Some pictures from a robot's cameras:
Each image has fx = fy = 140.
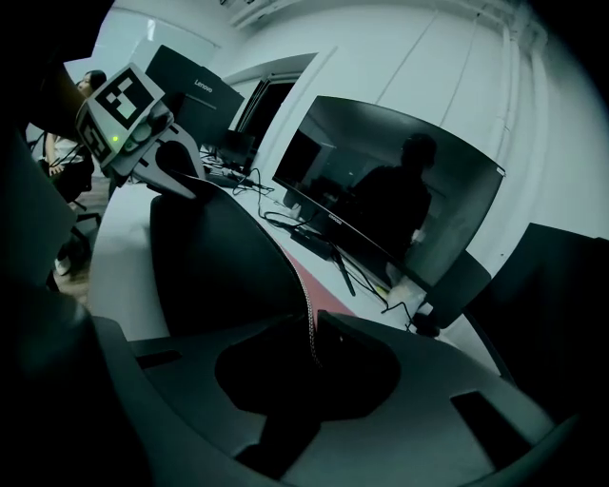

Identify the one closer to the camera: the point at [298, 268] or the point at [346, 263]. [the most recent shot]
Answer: the point at [298, 268]
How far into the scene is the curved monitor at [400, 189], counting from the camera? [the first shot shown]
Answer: 0.298 m
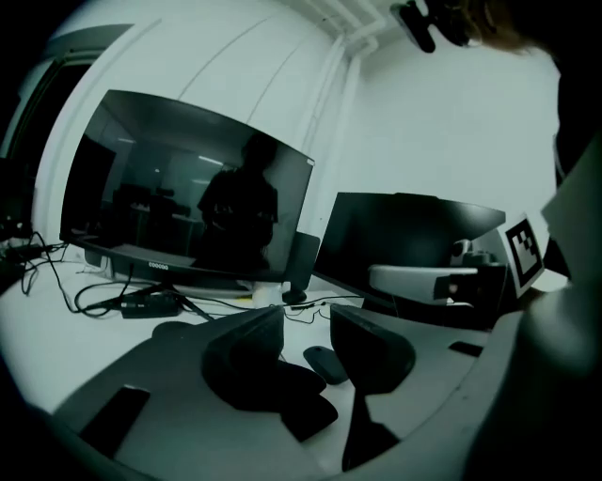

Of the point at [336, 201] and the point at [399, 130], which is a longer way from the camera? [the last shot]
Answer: the point at [399, 130]
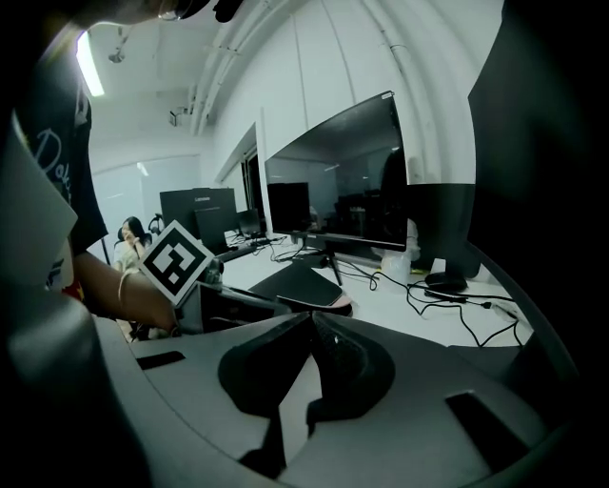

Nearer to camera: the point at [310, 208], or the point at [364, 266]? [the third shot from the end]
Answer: the point at [364, 266]
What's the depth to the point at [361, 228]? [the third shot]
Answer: 0.360 m
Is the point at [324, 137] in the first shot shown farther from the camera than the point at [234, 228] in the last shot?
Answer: no
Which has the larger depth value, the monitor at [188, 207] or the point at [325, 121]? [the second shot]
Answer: the point at [325, 121]
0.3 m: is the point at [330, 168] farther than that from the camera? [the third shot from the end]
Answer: yes
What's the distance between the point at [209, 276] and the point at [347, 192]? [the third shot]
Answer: 0.350 m
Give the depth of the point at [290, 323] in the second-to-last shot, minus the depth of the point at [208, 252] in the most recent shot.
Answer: 0.237 m
